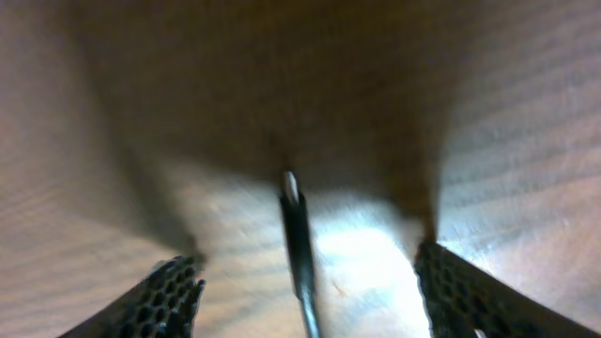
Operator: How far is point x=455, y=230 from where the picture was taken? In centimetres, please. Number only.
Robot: 8.9
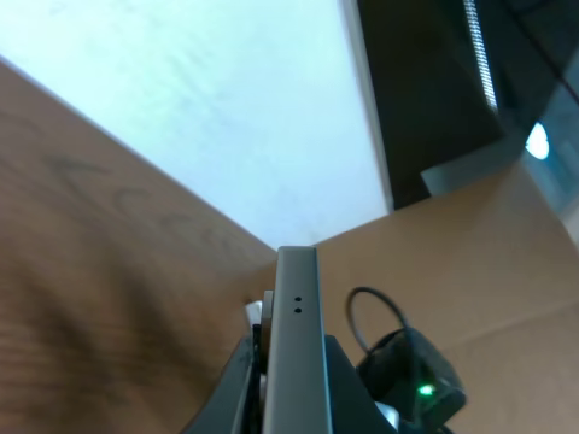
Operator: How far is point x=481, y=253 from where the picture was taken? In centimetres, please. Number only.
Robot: 108.2
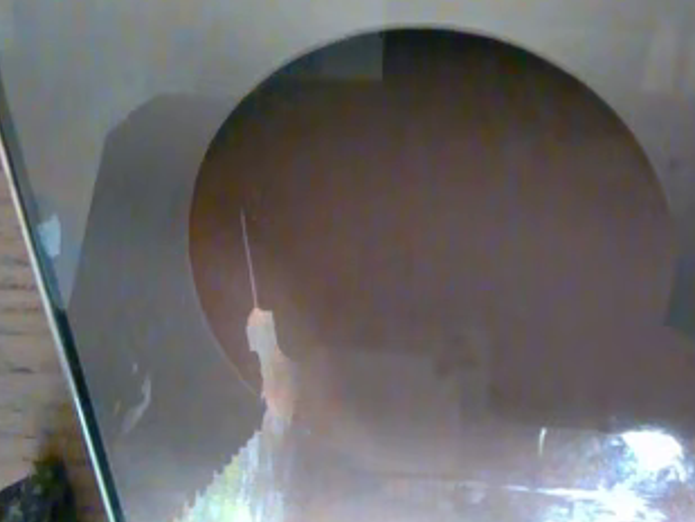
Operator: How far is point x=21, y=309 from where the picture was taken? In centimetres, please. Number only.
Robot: 9.1
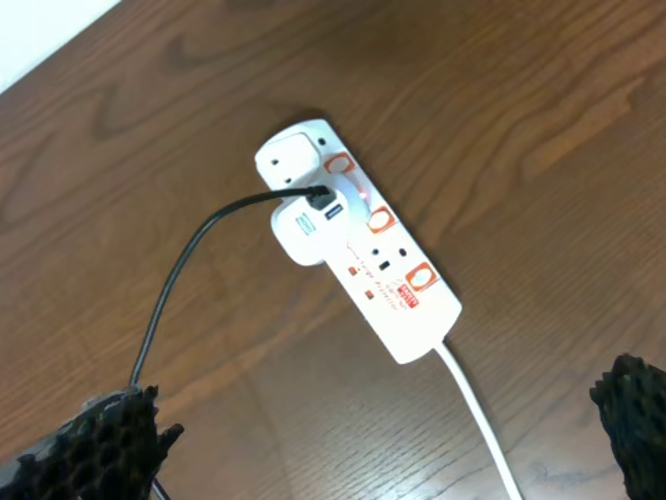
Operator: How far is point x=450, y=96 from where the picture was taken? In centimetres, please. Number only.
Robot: 37.0
